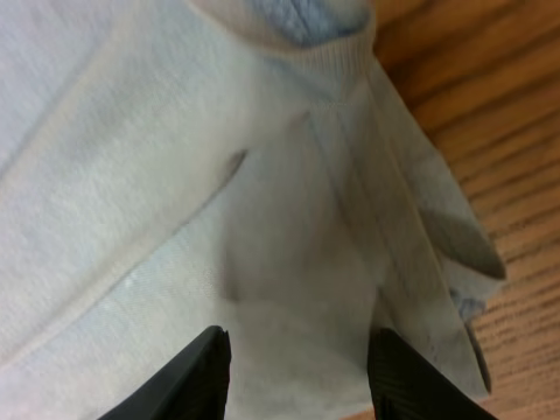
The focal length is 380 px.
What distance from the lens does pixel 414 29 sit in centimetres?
8.1

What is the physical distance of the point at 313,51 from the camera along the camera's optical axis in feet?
0.272

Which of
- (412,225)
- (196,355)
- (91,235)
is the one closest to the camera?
(196,355)

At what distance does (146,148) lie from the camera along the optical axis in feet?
0.340

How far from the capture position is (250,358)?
4.83 inches

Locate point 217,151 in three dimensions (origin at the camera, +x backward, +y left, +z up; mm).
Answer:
(-97, 16, 15)

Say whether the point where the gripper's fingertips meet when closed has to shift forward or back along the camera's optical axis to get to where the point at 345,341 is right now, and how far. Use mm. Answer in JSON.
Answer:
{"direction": "forward", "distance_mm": 20}

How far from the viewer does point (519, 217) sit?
0.092 metres

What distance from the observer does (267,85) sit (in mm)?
88

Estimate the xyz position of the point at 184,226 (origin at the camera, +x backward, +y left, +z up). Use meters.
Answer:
(-0.109, 0.027, -0.005)

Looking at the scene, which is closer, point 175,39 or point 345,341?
point 175,39

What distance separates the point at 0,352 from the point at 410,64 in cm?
17.6

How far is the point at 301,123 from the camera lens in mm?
90

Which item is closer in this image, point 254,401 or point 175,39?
point 175,39

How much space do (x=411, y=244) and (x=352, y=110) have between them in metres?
0.038

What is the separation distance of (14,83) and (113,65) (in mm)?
30

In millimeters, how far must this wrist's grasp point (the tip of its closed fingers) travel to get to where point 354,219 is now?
35

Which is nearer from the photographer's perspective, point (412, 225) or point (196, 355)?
point (196, 355)

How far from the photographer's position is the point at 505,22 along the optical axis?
7.7 cm

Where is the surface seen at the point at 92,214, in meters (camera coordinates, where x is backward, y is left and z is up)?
(-0.116, 0.056, -0.001)

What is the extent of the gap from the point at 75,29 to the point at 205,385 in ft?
0.293

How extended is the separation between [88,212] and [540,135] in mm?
124

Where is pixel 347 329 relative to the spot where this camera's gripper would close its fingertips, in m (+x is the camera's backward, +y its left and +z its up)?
(-0.018, -0.016, -0.001)

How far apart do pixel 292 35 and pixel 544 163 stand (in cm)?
6.6

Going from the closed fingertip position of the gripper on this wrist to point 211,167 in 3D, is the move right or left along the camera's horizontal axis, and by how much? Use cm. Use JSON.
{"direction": "left", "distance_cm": 2.2}

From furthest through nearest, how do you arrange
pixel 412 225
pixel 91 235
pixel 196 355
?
pixel 91 235
pixel 412 225
pixel 196 355

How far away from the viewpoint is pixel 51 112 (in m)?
0.105
